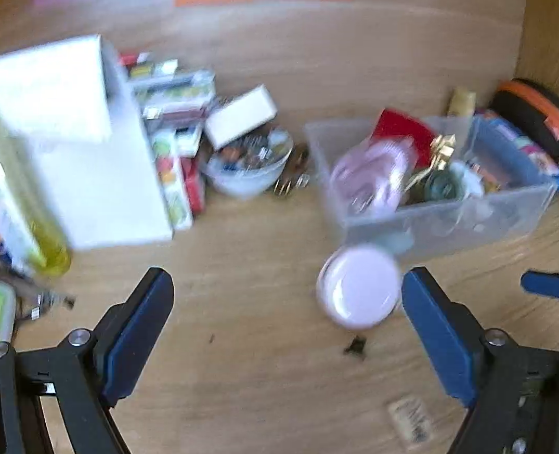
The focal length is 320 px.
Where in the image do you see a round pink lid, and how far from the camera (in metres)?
(359, 285), 0.219 metres

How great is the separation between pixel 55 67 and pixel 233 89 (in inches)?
9.06

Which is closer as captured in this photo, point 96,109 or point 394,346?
point 96,109

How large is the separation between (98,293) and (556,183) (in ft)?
1.580

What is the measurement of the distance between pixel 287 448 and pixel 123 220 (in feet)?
0.829

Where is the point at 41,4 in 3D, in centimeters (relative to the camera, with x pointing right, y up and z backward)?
(-27.9, 23.8, -22.0)

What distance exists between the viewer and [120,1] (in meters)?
0.251

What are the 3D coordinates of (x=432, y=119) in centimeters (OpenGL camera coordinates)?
(19.1, 12.9, -35.0)

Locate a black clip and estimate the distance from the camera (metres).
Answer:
[355,346], 0.229 metres

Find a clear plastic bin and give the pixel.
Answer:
(439,212)

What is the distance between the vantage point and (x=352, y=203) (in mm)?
258

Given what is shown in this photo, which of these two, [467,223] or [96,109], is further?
[467,223]

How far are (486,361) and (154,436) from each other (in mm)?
213

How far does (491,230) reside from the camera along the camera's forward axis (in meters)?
0.281

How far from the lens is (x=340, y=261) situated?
0.223 meters

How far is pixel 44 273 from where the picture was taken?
0.887ft

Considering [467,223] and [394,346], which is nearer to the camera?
[394,346]

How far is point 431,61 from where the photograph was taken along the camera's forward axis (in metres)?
0.365

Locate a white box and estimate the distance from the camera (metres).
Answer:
[242,117], 0.306 metres

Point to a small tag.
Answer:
(411, 420)

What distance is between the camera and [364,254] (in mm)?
223

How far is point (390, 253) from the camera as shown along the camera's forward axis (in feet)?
0.899

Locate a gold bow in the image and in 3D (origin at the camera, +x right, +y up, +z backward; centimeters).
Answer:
(442, 153), at (16.1, 6.9, -28.1)
